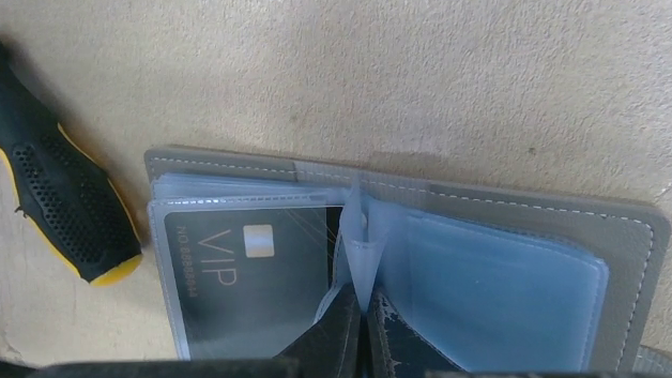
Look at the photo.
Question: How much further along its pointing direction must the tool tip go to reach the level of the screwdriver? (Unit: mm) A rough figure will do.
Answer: 32 mm.

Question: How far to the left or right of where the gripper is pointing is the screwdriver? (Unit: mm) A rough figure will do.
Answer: Left by 103 mm.

